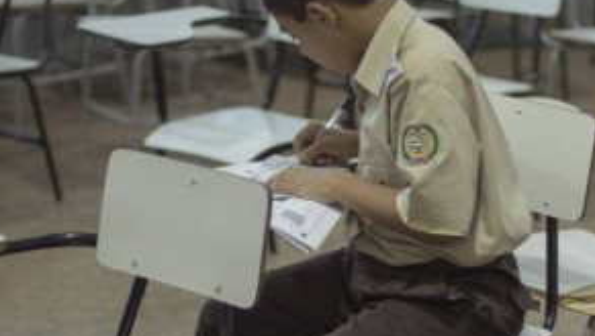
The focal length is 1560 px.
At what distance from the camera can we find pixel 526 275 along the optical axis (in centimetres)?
298

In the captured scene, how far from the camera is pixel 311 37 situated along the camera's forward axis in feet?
8.33

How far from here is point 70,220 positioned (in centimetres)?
488

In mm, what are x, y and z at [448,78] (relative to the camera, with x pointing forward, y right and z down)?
(2437, 237, -139)

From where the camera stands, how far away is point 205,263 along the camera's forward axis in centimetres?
240

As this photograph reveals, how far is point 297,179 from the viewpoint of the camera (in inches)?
102

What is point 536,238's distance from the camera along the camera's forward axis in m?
3.25

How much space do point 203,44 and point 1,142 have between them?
35.7 inches

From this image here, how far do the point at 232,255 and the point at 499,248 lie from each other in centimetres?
46

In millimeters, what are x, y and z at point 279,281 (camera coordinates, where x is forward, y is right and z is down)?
(2739, -32, 200)

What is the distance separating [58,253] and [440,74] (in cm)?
241

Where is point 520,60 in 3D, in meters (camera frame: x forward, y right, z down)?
(7.42, 1.07, -0.51)

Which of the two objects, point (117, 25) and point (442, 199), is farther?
point (117, 25)

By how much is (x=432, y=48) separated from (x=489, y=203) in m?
0.27

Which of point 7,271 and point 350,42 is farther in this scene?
point 7,271

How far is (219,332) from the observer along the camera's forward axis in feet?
8.80

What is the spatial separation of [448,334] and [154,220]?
0.51 metres

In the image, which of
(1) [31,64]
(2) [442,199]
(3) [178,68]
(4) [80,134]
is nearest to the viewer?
(2) [442,199]

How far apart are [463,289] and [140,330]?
1.60 m

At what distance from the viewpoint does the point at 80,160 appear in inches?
220

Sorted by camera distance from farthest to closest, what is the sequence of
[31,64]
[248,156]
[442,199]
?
[31,64] > [248,156] > [442,199]

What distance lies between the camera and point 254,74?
5.91 m

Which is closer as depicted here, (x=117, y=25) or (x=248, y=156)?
(x=248, y=156)
